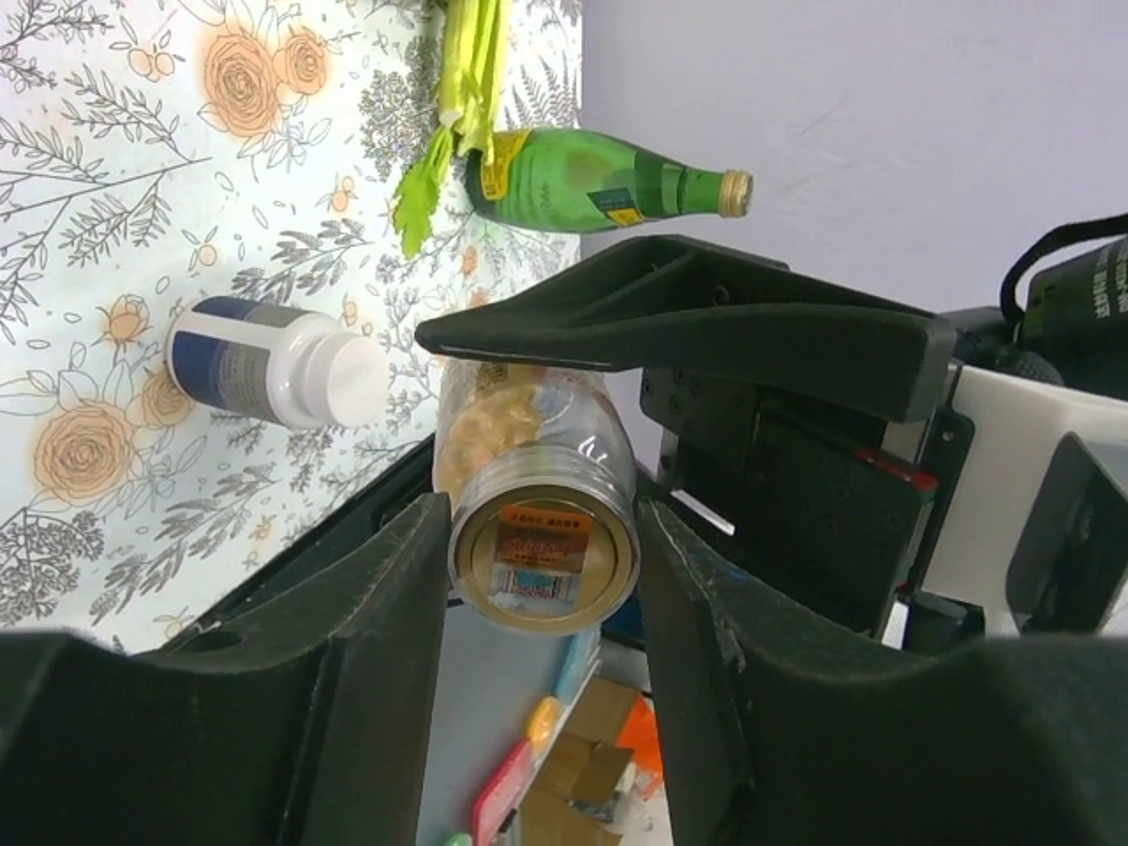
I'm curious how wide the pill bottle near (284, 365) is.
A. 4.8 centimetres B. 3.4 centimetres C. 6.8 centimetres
A
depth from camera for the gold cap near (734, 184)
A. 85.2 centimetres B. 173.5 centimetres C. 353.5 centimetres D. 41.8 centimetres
D
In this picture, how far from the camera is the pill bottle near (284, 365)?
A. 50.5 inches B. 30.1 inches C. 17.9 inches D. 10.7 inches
D
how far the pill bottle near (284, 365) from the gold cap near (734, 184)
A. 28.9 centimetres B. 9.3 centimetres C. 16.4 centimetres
A
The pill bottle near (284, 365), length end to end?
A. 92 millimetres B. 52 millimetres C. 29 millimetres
A
